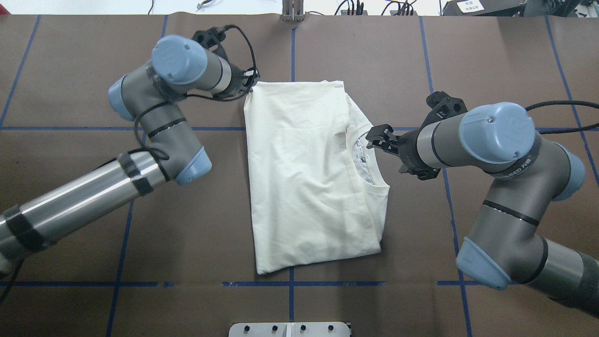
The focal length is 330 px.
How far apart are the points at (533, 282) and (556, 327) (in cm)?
42.8
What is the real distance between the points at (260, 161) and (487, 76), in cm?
71.9
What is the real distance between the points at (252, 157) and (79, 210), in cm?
40.0
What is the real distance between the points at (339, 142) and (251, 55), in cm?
38.9
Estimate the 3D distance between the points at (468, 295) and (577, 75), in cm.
75.0
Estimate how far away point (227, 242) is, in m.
0.789
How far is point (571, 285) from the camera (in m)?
0.437
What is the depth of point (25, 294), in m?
0.737
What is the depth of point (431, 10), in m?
1.197
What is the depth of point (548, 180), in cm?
43.2
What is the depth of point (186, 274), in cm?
76.3
